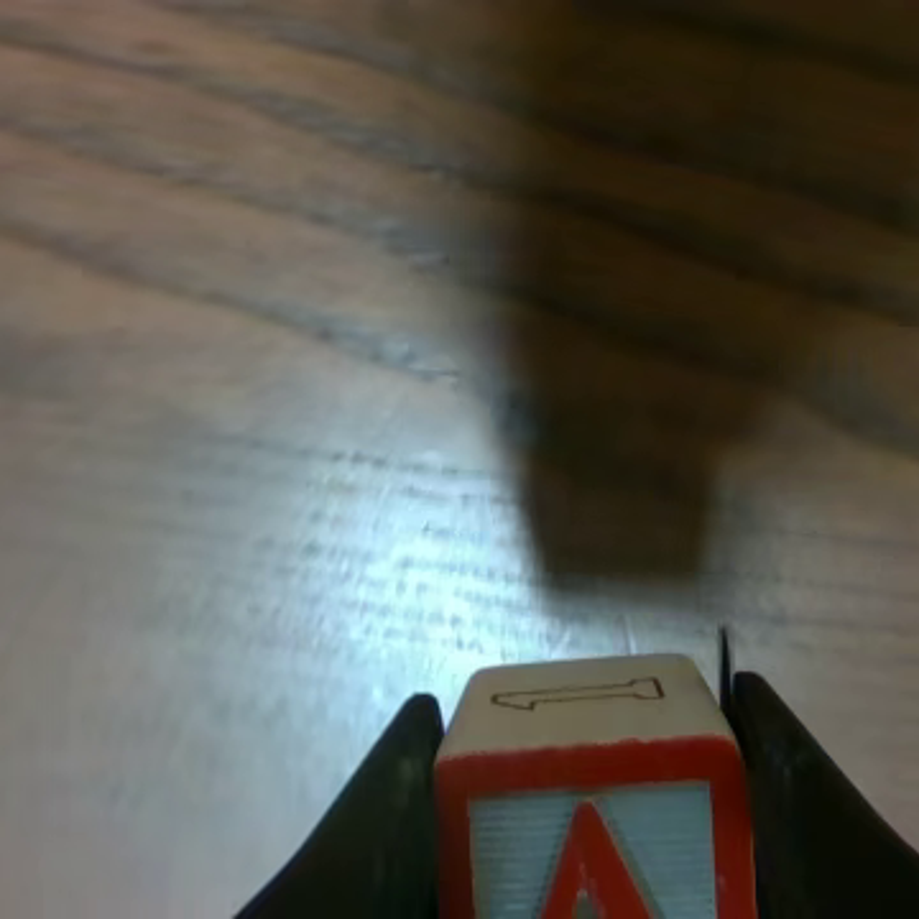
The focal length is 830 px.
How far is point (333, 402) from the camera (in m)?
0.119
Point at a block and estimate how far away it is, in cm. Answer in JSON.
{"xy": [590, 779], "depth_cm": 6.9}
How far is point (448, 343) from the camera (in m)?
0.115
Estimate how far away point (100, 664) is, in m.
0.136
